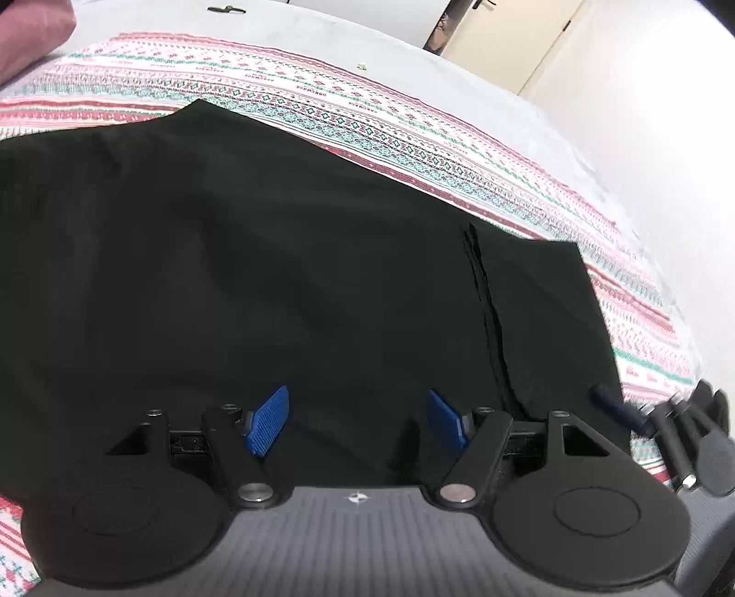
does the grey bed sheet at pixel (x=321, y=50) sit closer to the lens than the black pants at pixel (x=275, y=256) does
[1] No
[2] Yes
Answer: [1]
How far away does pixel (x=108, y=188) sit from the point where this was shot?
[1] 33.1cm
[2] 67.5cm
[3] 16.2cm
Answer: [3]
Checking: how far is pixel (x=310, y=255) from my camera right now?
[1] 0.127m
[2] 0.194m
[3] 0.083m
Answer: [2]
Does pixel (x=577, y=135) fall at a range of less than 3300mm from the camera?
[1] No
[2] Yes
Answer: [2]
